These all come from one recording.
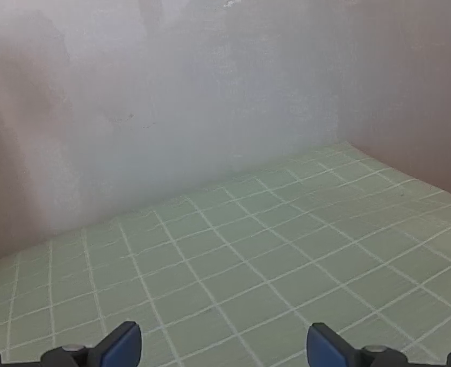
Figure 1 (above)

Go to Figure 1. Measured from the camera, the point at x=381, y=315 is 8.1 inches away.
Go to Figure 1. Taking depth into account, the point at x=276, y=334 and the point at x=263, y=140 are 12.0 inches apart.
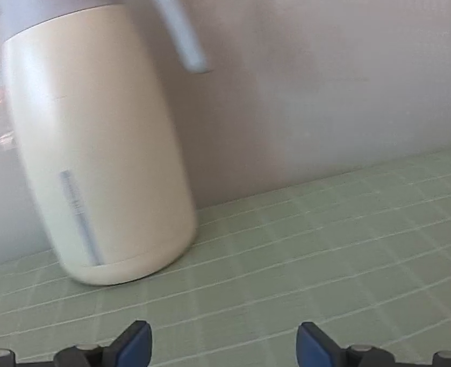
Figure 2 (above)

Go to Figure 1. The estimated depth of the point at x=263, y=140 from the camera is 19.1 inches.
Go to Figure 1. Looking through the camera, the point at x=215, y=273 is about 11.2 inches away.
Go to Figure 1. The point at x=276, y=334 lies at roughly 8.4 inches from the camera.
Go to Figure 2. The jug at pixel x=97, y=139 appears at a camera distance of 10.8 inches.
